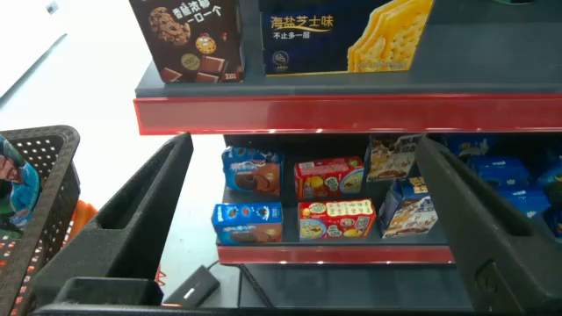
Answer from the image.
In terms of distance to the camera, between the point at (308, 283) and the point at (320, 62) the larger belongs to the point at (308, 283).
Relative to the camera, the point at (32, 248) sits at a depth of 26.8 cm.
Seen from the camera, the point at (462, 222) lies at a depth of 9.4 cm.
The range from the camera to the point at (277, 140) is 63.8 cm.
